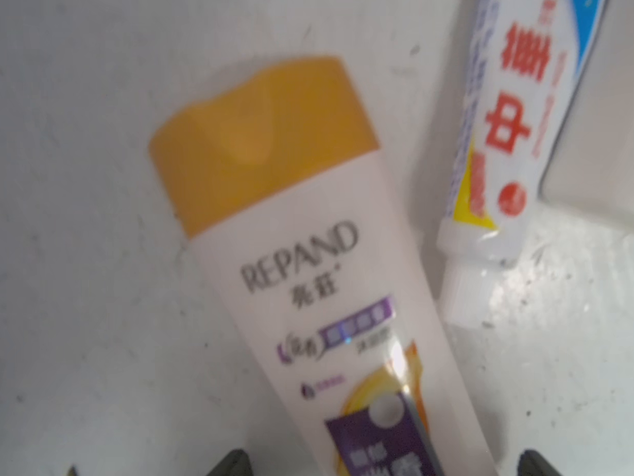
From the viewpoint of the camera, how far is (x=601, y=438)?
8.7cm

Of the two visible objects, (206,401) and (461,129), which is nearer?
(461,129)

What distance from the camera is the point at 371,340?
64 millimetres

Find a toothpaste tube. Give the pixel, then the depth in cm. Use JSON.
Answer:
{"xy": [511, 121], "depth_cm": 6.8}

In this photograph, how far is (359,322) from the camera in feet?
0.21

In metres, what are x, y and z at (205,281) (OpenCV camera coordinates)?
(-0.027, 0.011, 0.090)

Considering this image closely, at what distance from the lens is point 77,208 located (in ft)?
0.30

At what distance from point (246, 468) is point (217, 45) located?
9.6 centimetres

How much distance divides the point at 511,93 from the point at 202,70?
0.07 m

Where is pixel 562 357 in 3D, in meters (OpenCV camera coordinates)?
(0.067, 0.030, 0.084)

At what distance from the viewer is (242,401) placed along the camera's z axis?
0.09 metres

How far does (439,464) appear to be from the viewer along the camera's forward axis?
0.07m

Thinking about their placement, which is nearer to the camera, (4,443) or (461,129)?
(461,129)

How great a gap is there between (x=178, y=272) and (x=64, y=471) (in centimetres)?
6.2

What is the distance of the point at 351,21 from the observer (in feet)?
0.26

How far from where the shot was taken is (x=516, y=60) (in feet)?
0.22

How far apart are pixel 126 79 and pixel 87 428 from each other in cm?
8.3

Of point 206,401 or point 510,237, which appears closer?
point 510,237
